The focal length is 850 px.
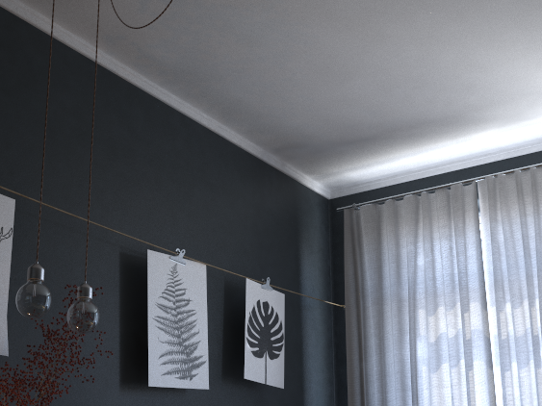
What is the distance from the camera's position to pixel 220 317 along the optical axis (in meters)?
4.66

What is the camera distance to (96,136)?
4116mm

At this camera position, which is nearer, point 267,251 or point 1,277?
point 1,277

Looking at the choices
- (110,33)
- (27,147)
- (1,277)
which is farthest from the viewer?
(110,33)

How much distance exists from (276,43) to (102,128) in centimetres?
93

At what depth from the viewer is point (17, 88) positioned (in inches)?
148

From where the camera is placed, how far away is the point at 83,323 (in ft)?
9.39

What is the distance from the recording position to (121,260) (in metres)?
4.08

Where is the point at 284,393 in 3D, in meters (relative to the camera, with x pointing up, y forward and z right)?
(-1.15, 5.05, 0.08)

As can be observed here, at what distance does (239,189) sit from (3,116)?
1.74 metres

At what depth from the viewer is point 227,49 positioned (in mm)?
4227

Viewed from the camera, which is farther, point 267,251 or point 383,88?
point 267,251

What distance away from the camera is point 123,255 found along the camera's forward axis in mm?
4100

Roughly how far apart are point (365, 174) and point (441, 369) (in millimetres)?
1433

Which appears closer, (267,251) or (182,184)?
(182,184)

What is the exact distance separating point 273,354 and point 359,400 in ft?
2.56

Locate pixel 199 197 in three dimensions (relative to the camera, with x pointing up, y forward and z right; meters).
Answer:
(0.03, 4.73, -0.39)

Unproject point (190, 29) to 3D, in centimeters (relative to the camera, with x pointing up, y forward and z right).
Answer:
(80, 406, -38)

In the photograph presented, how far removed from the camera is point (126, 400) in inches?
154

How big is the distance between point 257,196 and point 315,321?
3.09 feet

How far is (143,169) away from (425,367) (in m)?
2.11

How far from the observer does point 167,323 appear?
412 cm

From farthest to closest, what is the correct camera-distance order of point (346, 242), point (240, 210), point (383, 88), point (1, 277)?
1. point (346, 242)
2. point (240, 210)
3. point (383, 88)
4. point (1, 277)
